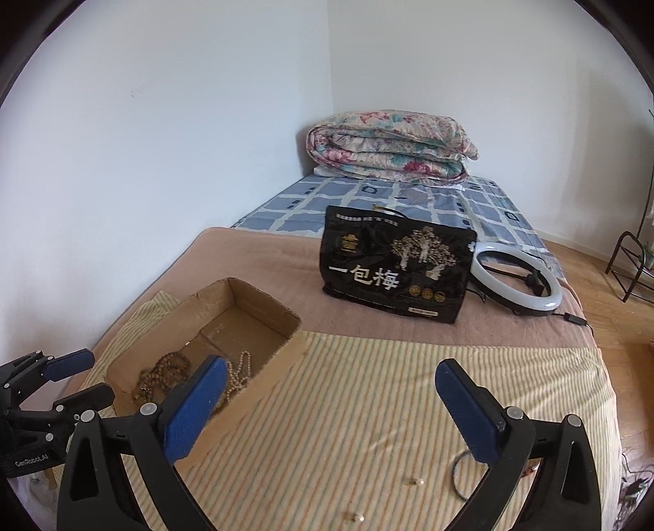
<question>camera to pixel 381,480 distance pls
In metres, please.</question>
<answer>Its depth is about 0.200 metres.</answer>
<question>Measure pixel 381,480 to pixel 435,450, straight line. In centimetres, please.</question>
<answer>6.9 centimetres or so.</answer>
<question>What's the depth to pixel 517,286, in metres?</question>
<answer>Depth: 0.426 metres.</answer>
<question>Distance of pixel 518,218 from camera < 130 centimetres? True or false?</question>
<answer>true</answer>
